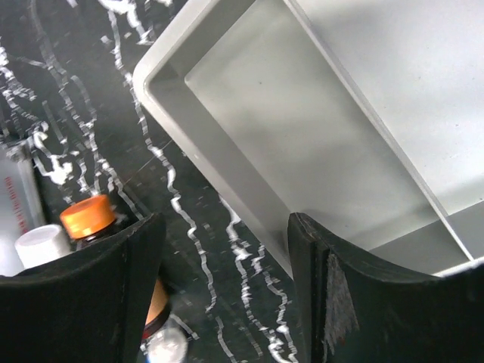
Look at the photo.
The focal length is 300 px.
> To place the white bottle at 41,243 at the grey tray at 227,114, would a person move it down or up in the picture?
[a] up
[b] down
a
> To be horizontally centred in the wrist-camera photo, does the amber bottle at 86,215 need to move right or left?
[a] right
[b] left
a
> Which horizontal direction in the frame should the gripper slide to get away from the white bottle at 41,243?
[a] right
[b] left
a
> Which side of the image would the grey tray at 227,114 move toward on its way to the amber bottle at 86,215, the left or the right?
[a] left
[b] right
a
